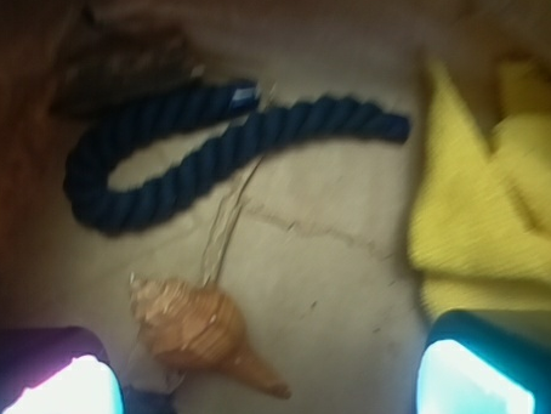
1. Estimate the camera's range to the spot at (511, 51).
6 inches
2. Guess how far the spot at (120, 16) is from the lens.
7 inches
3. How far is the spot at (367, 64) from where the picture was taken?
7 inches
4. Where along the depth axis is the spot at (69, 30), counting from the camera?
6 inches
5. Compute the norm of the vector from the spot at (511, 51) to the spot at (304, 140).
3 inches
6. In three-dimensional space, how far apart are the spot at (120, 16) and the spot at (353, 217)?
5 inches
